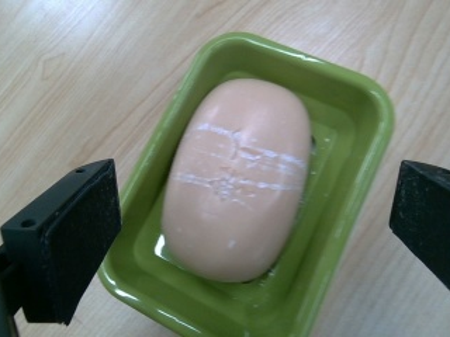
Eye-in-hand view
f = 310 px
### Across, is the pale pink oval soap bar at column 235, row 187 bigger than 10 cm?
No.

